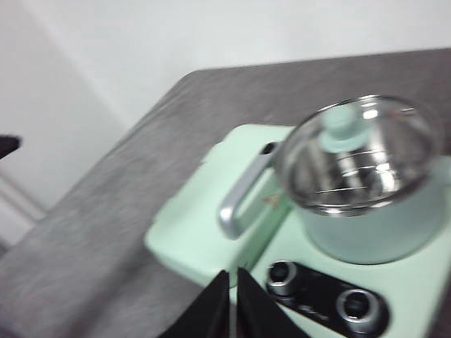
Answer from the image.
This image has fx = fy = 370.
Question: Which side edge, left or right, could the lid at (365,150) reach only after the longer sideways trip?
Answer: left

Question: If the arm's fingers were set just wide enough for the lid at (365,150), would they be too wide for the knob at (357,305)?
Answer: yes

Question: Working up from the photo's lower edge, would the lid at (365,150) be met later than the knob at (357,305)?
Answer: yes

